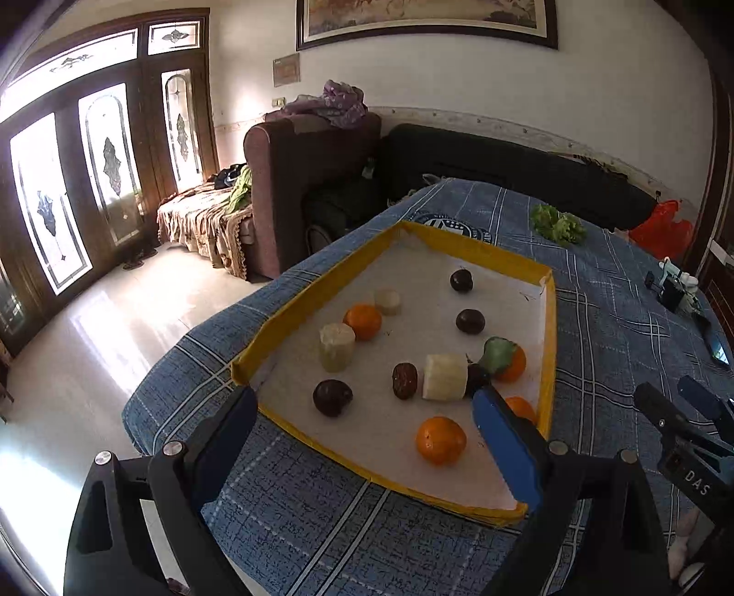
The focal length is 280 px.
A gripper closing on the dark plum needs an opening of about 25 mm.
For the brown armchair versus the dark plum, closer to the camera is the dark plum.
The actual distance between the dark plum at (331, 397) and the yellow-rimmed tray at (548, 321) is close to 227 mm.
